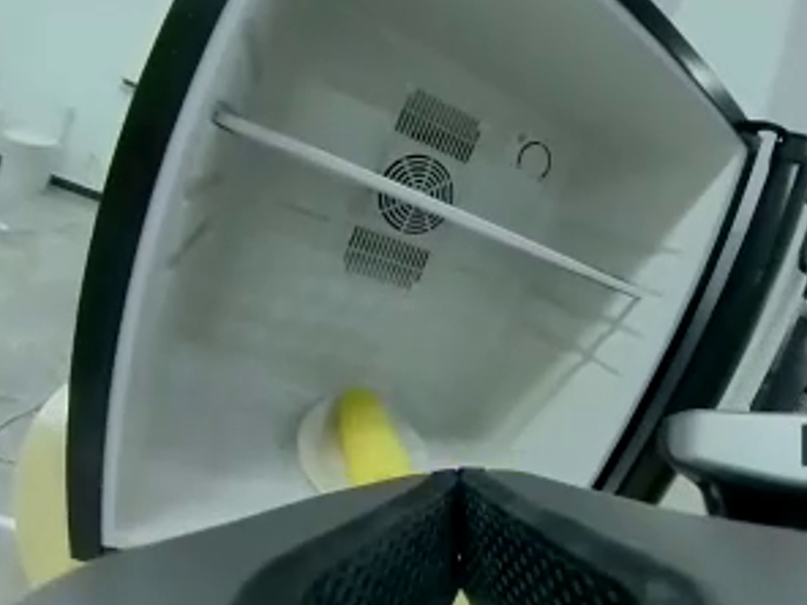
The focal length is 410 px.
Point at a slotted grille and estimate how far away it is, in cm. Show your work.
Position in the image: (434, 123)
Endpoints: (403, 107), (476, 144)
Size in pixels = √((476 − 403)² + (144 − 107)²) = 82 px
Real size ≈ 8.6 cm
Distance = focal length × real size ÷ size in pixels = 410 × 8.6 ÷ 82 = 43.0 cm
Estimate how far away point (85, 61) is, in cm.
207.6
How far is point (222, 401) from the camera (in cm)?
34.9
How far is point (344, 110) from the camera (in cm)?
36.1
